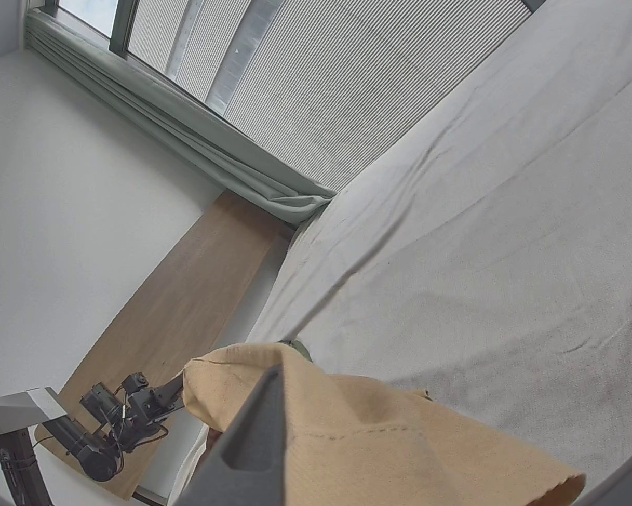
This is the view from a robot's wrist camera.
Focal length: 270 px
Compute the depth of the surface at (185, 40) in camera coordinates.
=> Approximately 102 centimeters.
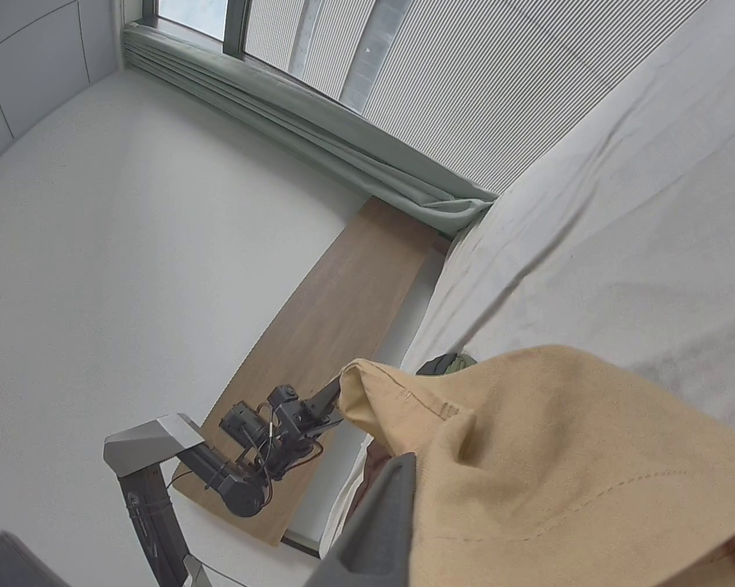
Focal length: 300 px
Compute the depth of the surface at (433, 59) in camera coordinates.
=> Approximately 97 centimeters.
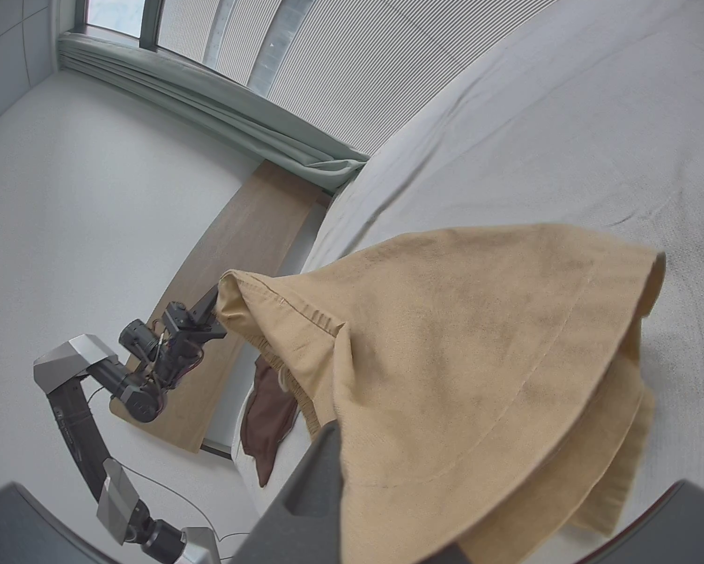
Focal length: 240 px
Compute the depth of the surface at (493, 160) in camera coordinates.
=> Approximately 33 centimeters.
